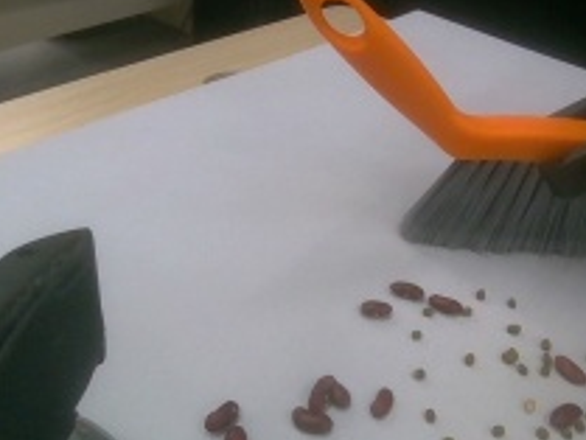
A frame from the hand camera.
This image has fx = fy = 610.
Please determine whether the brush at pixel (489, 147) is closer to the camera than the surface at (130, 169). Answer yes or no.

Yes.

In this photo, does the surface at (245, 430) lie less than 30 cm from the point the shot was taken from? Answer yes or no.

Yes.

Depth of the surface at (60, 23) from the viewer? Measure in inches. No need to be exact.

59 in.

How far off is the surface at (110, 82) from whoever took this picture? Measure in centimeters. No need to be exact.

50 cm.

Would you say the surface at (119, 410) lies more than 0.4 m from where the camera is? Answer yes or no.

No.

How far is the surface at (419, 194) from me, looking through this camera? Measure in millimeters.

375 mm.

